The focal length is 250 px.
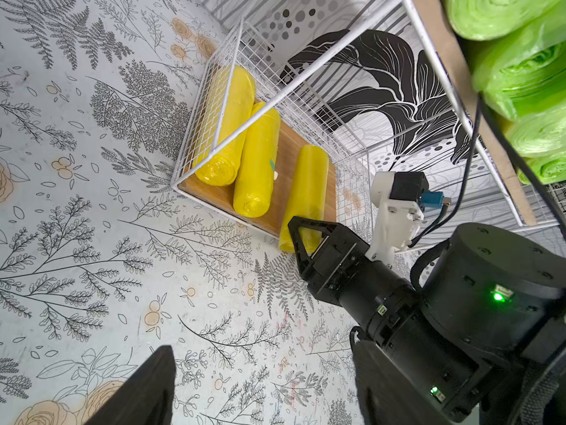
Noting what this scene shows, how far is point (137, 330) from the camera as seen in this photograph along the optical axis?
205 mm

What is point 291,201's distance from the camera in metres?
0.340

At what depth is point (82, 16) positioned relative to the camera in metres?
0.233

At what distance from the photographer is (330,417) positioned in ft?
1.152

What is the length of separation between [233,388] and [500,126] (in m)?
0.306

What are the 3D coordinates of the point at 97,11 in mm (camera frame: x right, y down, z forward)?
(-194, -197, 246)

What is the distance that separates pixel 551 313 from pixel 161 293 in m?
0.272

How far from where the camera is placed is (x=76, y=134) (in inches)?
8.08

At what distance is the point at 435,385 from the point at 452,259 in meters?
0.085

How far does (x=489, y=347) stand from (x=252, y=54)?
0.471 metres

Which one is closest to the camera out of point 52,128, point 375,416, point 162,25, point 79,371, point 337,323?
point 375,416

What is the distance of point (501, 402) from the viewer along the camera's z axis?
17.2 centimetres

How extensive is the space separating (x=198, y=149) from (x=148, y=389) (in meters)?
0.208

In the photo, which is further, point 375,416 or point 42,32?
point 42,32

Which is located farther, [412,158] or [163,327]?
[412,158]

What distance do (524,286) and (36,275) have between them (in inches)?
11.99

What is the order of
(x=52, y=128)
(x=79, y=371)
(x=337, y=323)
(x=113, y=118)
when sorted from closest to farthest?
1. (x=79, y=371)
2. (x=52, y=128)
3. (x=113, y=118)
4. (x=337, y=323)

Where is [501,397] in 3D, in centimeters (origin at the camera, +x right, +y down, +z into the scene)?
(13.7, 11.0, 17.3)

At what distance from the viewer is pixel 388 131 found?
0.620 metres

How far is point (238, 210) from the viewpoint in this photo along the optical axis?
0.292 m

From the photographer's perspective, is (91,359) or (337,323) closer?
(91,359)

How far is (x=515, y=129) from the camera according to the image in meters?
0.178

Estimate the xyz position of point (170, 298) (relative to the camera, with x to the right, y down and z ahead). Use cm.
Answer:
(-10.8, 7.7, 23.2)
